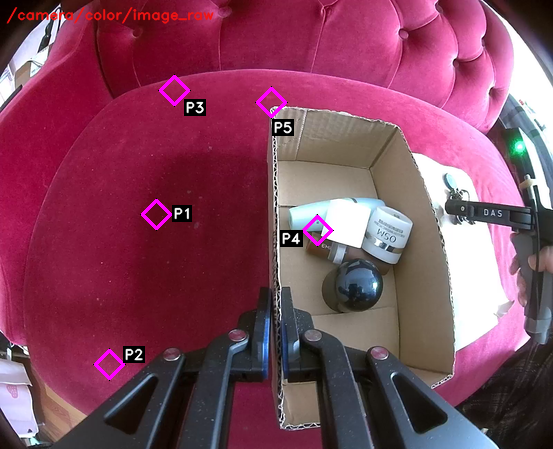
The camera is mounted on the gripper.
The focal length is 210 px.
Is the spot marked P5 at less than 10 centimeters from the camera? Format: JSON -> {"result": false}
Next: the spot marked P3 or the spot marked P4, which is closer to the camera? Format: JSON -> {"result": "spot marked P4"}
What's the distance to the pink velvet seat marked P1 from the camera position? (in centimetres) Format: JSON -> {"result_cm": 18.2}
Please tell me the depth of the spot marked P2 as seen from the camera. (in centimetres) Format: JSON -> {"result_cm": 12.5}
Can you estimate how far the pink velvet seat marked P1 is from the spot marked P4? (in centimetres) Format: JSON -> {"result_cm": 15.0}
